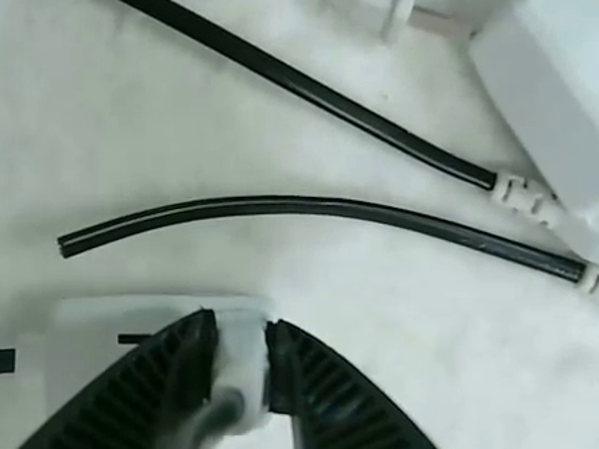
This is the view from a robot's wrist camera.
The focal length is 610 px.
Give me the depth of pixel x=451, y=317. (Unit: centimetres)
14.4 cm

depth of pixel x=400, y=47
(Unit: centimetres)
14.1 cm

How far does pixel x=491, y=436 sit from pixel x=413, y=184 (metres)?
0.062 m

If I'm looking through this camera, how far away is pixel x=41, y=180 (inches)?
5.0 in

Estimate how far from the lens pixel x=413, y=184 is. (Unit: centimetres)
14.1 cm

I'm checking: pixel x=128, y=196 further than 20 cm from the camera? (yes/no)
no

